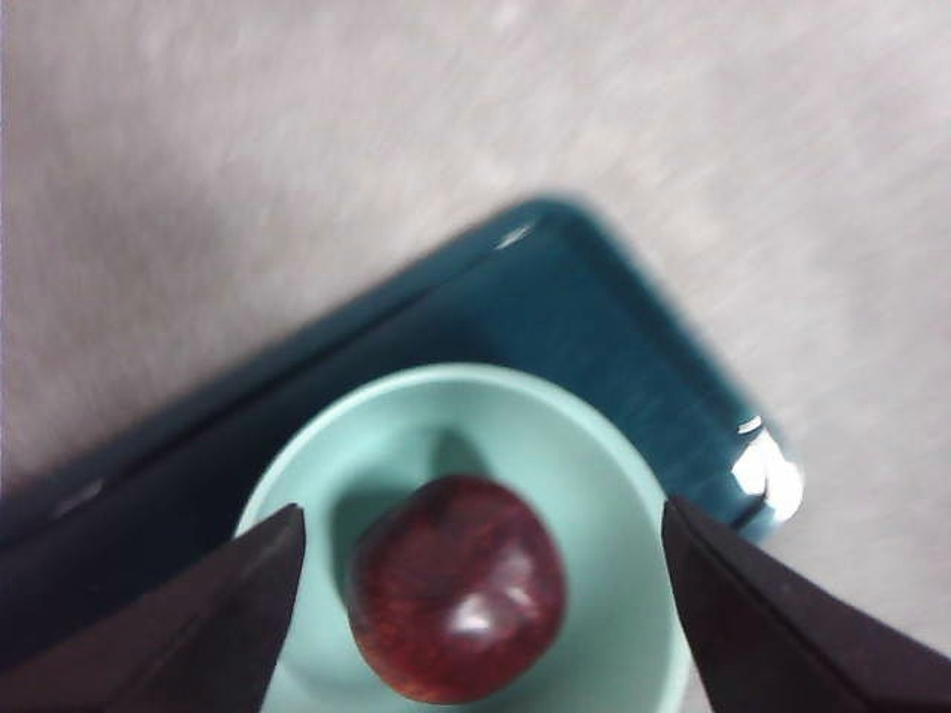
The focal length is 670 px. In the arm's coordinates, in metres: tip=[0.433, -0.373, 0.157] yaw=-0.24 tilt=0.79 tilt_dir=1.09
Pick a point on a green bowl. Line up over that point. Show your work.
Green bowl: pixel (421, 424)
Where the gripper would land: (443, 556)
Gap right in the picture: about -0.002 m
Gap up in the picture: about 0.047 m
Picture right, in the arm's axes = (cos(yaw), sin(yaw)) = (cos(-0.24), sin(-0.24)) = (0.971, -0.238)
Picture up, in the arm's axes = (-sin(yaw), cos(yaw)) = (0.238, 0.971)
Move = gap right * picture right + gap up * picture up = -0.002 * (0.971, -0.238) + 0.047 * (0.238, 0.971) = (0.009, 0.046) m
Target = tip + move = (0.433, -0.373) + (0.009, 0.046) = (0.442, -0.327) m
Length of the move = sqrt(0.009^2 + 0.046^2) = 0.047 m
Lined up before moving (within 0.02 m)? 0.047 >= 0.02, so no
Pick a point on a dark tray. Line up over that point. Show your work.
Dark tray: pixel (532, 293)
Where the gripper would land: (443, 556)
Gap right in the picture: about 0.043 m
Gap up in the picture: about 0.109 m
Picture right, in the arm's axes = (cos(yaw), sin(yaw)) = (cos(-0.24), sin(-0.24)) = (0.971, -0.238)
Picture up, in the arm's axes = (-sin(yaw), cos(yaw)) = (0.238, 0.971)
Move = gap right * picture right + gap up * picture up = 0.043 * (0.971, -0.238) + 0.109 * (0.238, 0.971) = (0.068, 0.096) m
Target = tip + move = (0.433, -0.373) + (0.068, 0.096) = (0.501, -0.277) m
Length of the move = sqrt(0.068^2 + 0.096^2) = 0.118 m
Lined up before moving (within 0.02 m)? 0.118 >= 0.02, so no
